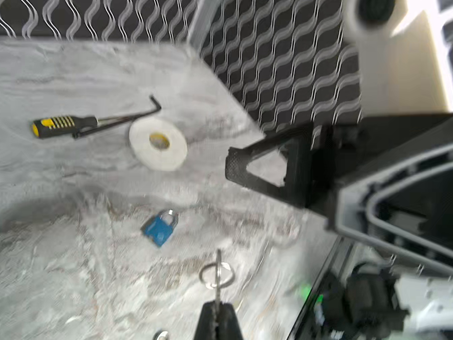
the white tape roll measured width: 11.6 cm
estimated depth of the screwdriver: 34.9 cm
depth to the blue padlock: 36.1 cm
